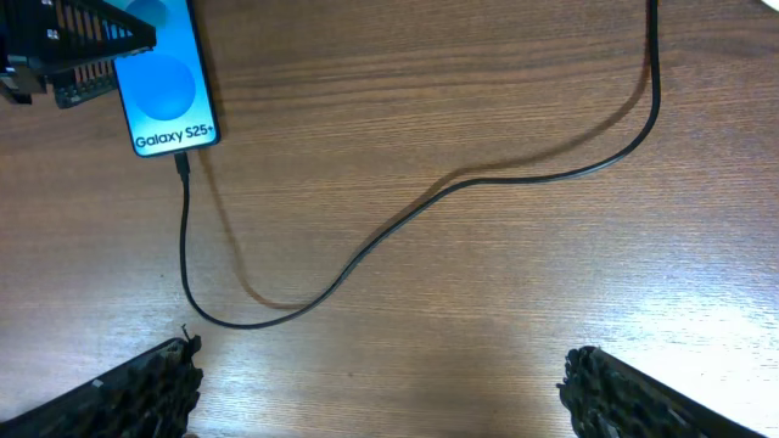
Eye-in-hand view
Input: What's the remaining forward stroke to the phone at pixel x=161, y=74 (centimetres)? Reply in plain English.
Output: Looking down the gripper's axis, the fingertips are behind the phone at pixel x=161, y=74 by 29.7 cm.
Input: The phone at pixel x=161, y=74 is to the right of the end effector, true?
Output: Nope.
